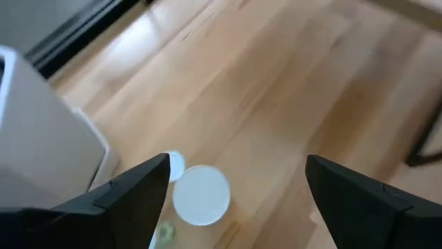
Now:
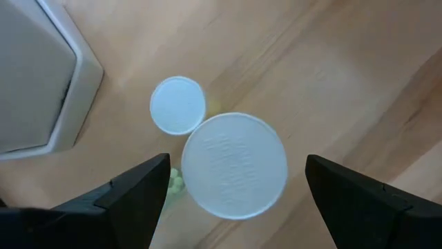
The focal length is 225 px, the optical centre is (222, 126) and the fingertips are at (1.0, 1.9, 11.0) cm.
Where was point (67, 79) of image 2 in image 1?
[98, 163]
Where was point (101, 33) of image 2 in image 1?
[119, 136]
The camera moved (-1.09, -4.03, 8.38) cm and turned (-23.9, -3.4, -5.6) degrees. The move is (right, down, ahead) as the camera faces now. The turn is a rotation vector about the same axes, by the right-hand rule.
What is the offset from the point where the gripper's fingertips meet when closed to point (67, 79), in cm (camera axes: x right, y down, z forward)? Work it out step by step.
Same point in image 1: (98, 163)
Lens distortion: small
Corrected for the turn = (98, 163) rotated by (23.9, 3.4, 5.6) degrees = (113, 56)
Parallax in x = 113 - 67 = 46 px
Pixels from centre = 113 - 222 = -109 px
Depth = (focal length * move right - pixels from centre * move ahead) / parallax = (225 * (-1.09) - (-109) * 8.38) / 46 = (-245.25 - (-913.42)) / 46 = 668.17 / 46 = 14.5 cm
Right of the camera ~ -10.2 cm
Down from the camera ~ -3.0 cm
Offset = (right, down, depth) - fingertips = (-10.2, -3.0, 14.5) - (1.0, 1.9, 11.0) = (-11.2, -4.9, 3.5) cm
If I closed now, would that point be between the fingertips? no
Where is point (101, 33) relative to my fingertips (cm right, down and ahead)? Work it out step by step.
Same point in image 1: (119, 136)
Lens distortion: small
Corrected for the turn = (119, 136) rotated by (23.9, 3.4, 5.6) degrees = (132, 29)
Parallax in x = 132 - 101 = 31 px
Pixels from centre = 132 - 222 = -90 px
Depth = (focal length * move right - pixels from centre * move ahead) / parallax = (225 * (-1.09) - (-90) * 8.38) / 31 = (-245.25 - (-754.2)) / 31 = 508.95 / 31 = 16.4 cm
Right of the camera ~ -9.0 cm
Down from the camera ~ -6.9 cm
Offset = (right, down, depth) - fingertips = (-9.0, -6.9, 16.4) - (1.0, 1.9, 11.0) = (-10.0, -8.8, 5.4) cm
If I closed now, would that point be between the fingertips? no
